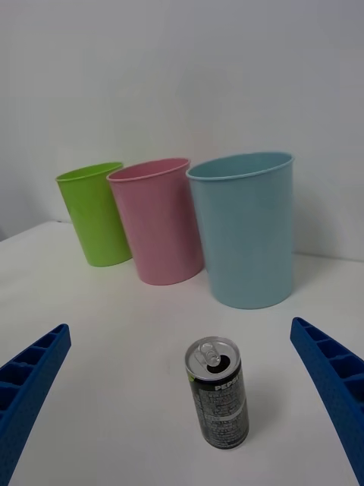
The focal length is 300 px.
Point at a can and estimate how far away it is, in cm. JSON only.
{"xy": [217, 391], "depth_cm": 26.2}
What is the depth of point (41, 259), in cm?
84.6
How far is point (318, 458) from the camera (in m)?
0.275
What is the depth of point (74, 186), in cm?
64.0
